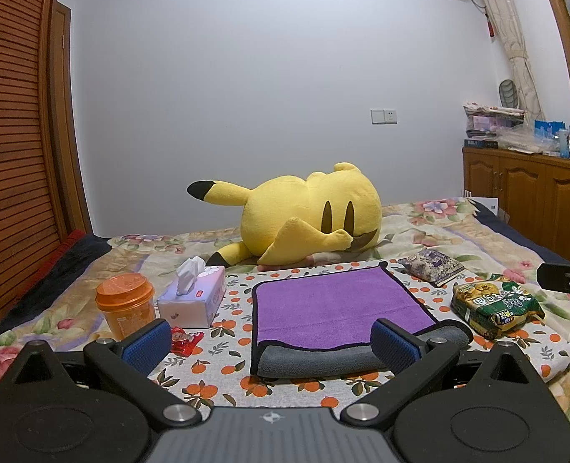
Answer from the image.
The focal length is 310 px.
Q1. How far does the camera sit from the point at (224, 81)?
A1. The camera is 1.68 m from the point at (224, 81).

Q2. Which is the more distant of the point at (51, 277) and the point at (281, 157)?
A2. I'd go with the point at (281, 157).

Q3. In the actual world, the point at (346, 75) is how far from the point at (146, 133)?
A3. Somewhere around 1.28 m.

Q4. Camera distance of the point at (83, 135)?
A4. The point at (83, 135) sits about 1.68 m away.

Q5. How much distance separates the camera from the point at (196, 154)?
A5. Around 1.78 m.

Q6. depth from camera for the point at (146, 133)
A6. Maybe 1.72 m.

